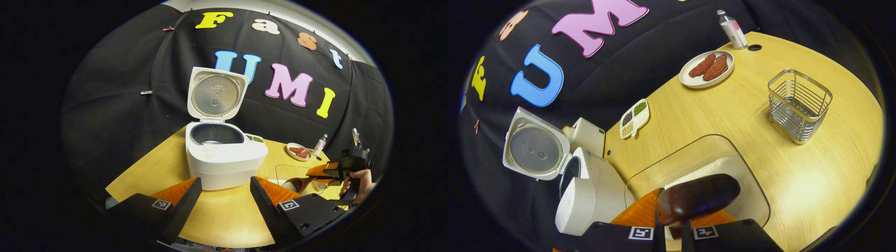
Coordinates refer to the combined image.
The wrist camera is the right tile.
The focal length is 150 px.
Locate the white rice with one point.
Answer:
(717, 168)

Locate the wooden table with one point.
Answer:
(808, 177)

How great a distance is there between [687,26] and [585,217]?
0.823 meters

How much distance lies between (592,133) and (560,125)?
26.1cm

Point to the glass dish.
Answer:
(688, 155)

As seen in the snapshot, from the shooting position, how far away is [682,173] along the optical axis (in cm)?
28.8

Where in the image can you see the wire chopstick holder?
(799, 103)

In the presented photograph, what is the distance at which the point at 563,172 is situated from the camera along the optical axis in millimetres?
362

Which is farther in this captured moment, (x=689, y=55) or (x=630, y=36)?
(x=689, y=55)

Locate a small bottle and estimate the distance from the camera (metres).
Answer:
(733, 30), 0.338 metres

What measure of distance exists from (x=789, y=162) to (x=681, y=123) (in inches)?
11.28

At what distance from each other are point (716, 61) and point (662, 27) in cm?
31.5

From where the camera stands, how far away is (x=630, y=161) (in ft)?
1.401

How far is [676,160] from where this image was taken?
12.81 inches

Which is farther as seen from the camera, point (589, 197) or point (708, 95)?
point (708, 95)

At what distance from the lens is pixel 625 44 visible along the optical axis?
0.494m

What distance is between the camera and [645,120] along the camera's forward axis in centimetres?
48.6

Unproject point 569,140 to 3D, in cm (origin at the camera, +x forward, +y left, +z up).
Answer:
(44.6, 39.6, -6.4)

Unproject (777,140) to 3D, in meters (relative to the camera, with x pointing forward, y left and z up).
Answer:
(0.206, -0.193, -0.029)

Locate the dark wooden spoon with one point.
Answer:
(697, 195)

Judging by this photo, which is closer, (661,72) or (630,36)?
(630,36)

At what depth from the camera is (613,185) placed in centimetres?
28.7

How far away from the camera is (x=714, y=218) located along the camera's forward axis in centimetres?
7.5
